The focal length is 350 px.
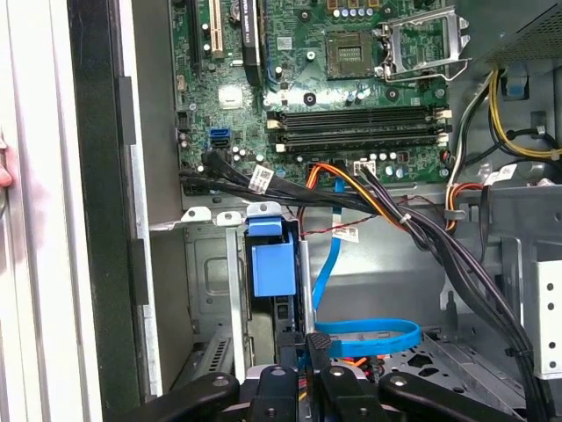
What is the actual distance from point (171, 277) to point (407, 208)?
19.2 centimetres

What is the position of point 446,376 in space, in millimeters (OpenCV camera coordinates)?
(128, 123, 263)

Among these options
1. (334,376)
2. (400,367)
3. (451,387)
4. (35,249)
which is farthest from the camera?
(35,249)

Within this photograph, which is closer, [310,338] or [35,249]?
[310,338]

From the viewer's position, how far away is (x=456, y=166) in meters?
0.308

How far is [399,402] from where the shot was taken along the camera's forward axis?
0.336ft

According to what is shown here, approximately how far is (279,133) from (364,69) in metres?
0.096

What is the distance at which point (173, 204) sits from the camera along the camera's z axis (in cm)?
28.1

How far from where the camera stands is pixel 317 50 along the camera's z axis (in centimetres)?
31.3

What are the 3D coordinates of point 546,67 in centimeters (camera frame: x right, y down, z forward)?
(23.7, -13.1, 30.6)

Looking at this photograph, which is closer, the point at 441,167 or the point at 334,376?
the point at 334,376

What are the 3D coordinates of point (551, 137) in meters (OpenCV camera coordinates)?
(0.255, -0.072, 0.322)

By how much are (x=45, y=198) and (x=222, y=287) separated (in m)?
0.192

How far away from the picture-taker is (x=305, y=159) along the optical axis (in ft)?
1.021

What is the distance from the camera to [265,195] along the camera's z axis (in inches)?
10.13

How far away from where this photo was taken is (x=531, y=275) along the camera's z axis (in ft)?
0.585

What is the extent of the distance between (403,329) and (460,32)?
25.1 centimetres

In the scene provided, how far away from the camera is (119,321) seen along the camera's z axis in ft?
0.525

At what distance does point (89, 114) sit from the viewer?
0.157m

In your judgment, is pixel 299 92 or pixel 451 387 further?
pixel 299 92

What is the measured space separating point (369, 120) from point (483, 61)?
10.0cm

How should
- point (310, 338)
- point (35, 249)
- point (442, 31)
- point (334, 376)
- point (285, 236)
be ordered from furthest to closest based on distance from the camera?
point (35, 249) → point (442, 31) → point (285, 236) → point (310, 338) → point (334, 376)

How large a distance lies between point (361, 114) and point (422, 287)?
17.5 cm
